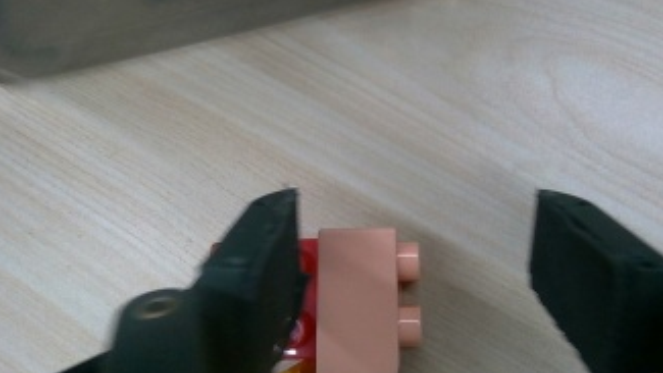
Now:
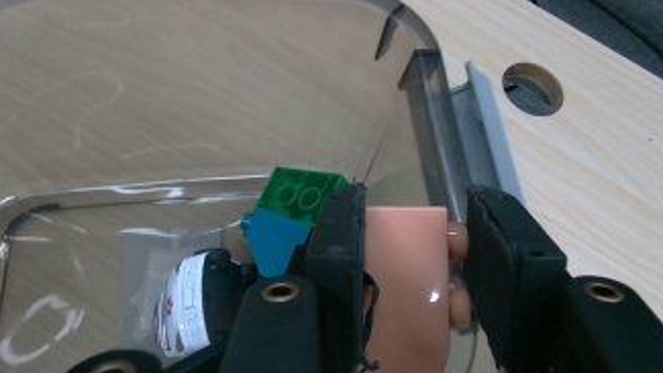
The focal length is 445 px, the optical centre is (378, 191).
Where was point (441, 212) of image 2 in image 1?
moved
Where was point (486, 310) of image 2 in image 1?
on the gripper
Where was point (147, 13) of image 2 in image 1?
out of view
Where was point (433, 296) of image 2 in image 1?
moved
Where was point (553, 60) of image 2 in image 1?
out of view
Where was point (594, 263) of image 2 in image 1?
out of view
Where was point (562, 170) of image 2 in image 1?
out of view
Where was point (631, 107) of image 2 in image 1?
out of view
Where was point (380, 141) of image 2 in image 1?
out of view
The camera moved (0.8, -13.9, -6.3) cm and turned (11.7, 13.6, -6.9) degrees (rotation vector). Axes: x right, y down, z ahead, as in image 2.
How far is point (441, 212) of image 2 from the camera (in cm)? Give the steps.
Match in image 1: it moved, so can't triangulate
Depth ≈ 10.4 cm
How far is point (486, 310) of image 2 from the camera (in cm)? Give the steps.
Match in image 1: it moves with the camera, so can't triangulate
Depth ≈ 8.8 cm
